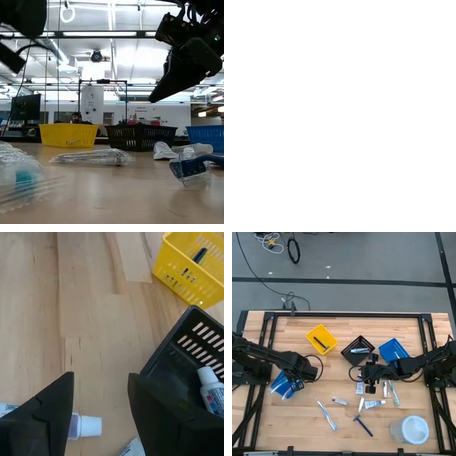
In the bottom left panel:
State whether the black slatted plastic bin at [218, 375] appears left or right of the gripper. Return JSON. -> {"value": "right"}
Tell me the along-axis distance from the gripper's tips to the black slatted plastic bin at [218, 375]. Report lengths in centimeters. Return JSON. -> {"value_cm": 10.9}
